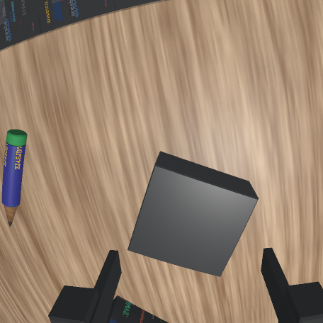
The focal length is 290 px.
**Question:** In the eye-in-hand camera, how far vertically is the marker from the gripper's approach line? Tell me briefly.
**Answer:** Just 2.4 centimetres up.

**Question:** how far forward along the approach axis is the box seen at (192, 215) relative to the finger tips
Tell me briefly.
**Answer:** Something like 5.1 centimetres.

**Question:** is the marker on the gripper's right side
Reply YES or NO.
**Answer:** NO

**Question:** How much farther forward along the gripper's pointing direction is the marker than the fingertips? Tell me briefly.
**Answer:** Approximately 7.1 centimetres.

